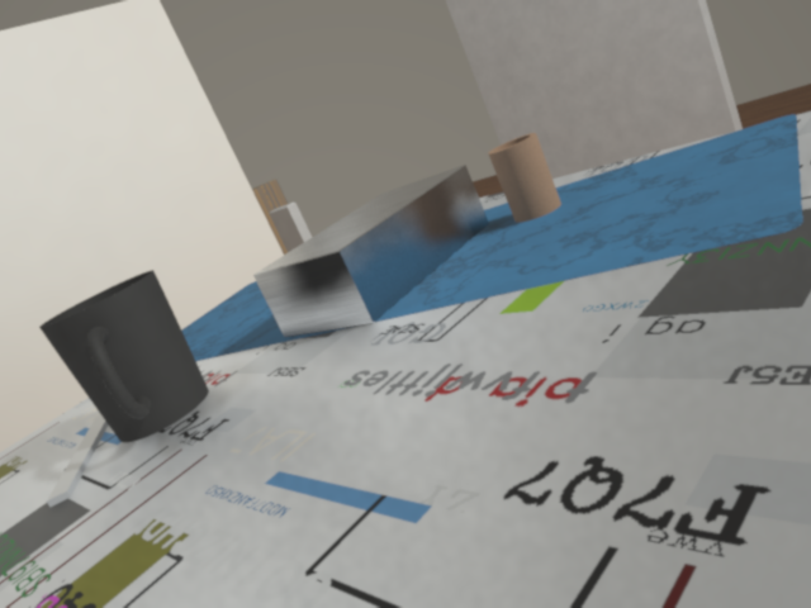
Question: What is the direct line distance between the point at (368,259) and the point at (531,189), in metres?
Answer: 0.17

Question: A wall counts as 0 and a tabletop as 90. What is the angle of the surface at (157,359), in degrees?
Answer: 4

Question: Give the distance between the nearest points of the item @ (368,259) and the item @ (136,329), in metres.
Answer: 0.08

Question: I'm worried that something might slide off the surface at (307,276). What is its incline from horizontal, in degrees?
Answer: 90

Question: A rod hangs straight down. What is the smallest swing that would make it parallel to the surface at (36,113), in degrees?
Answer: 0

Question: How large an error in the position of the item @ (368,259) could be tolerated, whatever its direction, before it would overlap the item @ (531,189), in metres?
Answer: 0.03

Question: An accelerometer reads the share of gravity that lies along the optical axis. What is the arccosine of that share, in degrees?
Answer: 74

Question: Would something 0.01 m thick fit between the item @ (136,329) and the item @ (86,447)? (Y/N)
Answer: Y

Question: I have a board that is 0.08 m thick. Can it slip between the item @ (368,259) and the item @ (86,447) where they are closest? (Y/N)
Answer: Y

